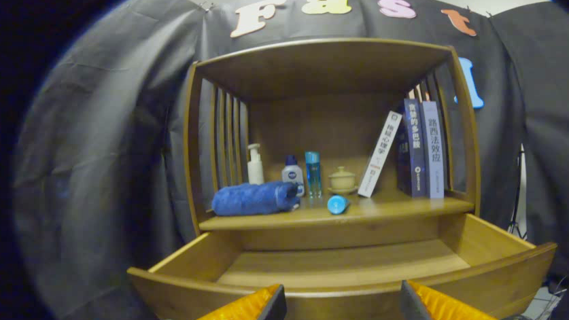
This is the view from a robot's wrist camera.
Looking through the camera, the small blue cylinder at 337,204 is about 384 mm away.
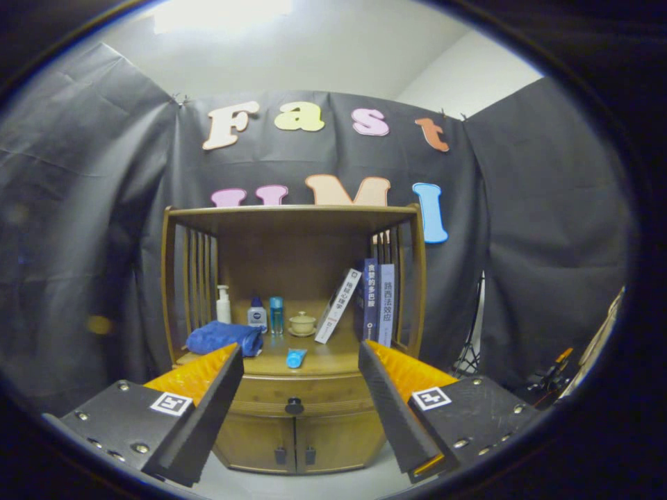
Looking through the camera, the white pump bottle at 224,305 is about 608 mm away.
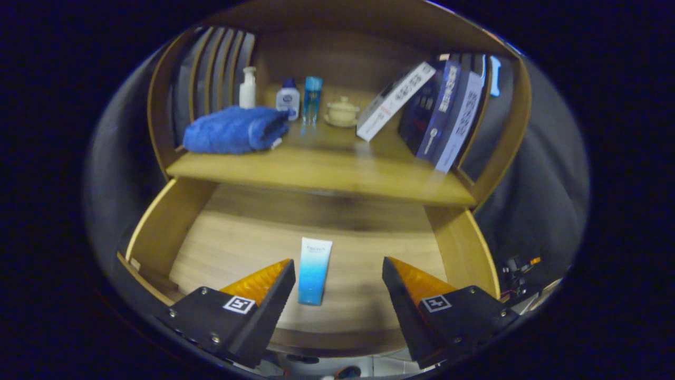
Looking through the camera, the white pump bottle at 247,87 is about 285 mm away.
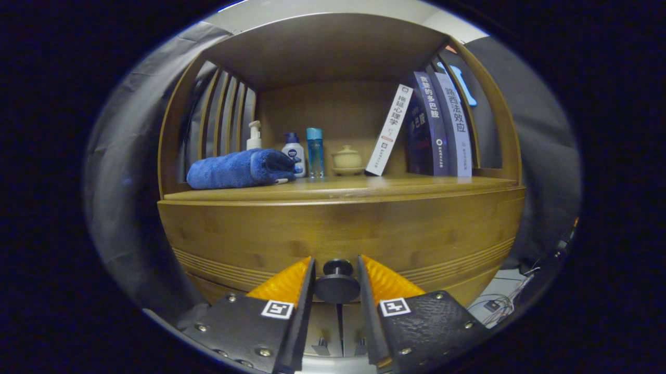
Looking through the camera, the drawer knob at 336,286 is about 114 mm away.
